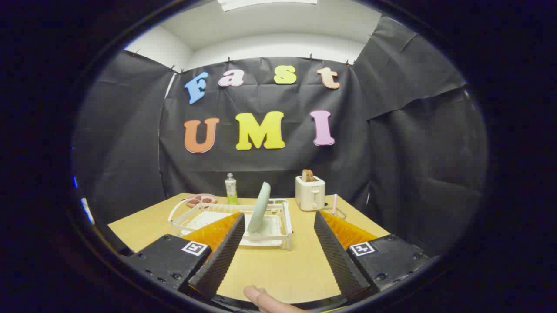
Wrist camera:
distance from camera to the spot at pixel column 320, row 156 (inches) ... 39.6
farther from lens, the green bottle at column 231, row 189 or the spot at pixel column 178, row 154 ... spot at pixel column 178, row 154
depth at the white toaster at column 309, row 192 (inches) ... 25.5
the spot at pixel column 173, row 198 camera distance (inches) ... 29.2
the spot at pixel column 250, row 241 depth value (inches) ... 14.4
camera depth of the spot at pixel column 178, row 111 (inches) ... 36.6
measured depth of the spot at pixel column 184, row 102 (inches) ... 36.7
